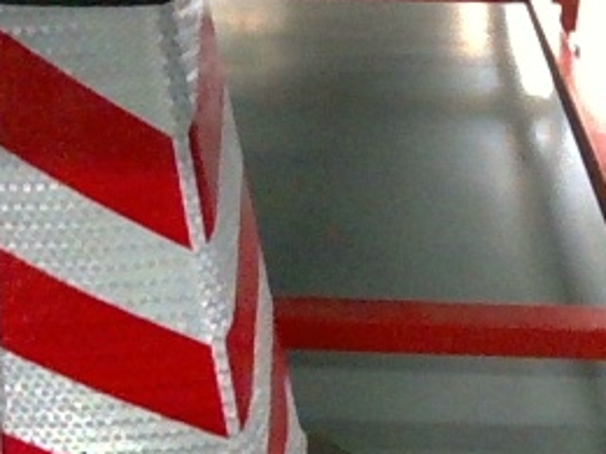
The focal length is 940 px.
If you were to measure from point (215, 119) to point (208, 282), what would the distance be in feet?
0.346

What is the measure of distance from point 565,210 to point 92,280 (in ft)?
3.250

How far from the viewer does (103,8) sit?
51.3 cm

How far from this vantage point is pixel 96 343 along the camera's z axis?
0.580m

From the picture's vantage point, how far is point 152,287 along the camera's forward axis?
56.5cm

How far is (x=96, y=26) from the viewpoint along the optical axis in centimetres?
51.6

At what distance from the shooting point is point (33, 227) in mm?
556

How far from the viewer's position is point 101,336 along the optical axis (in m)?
0.578

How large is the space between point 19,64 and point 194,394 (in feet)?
0.727

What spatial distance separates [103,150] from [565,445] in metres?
0.624

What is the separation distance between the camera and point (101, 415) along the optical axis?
598 millimetres

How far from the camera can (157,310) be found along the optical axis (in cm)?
57.0

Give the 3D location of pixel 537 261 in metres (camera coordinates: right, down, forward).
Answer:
(0.322, 0.048, 1.263)

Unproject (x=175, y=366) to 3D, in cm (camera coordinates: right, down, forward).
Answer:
(-7.8, 8.8, 58.3)

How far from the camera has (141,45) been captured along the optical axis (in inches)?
20.42

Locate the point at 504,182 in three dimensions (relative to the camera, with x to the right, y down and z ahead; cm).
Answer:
(32.7, -7.1, 150.0)
